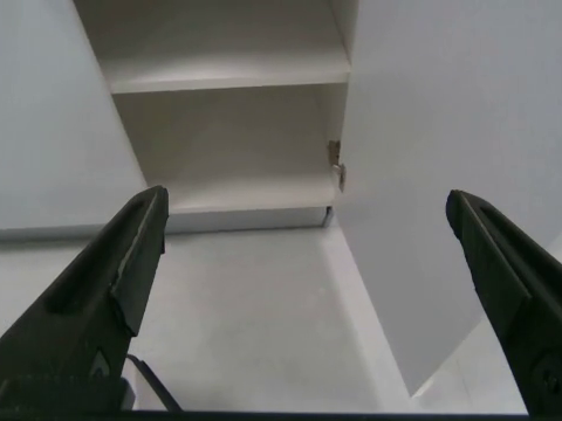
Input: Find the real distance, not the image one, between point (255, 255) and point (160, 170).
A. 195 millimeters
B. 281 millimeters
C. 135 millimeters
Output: B.
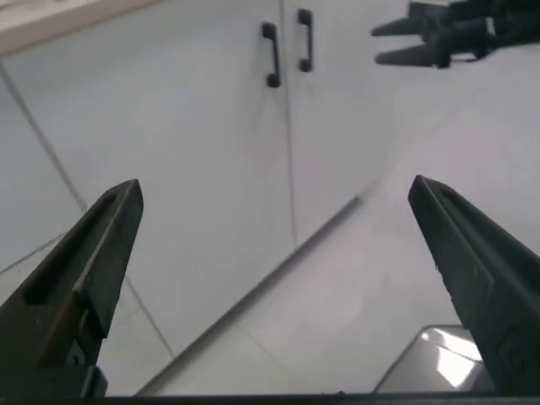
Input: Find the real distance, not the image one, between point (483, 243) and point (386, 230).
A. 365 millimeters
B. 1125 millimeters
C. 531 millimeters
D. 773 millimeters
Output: B.
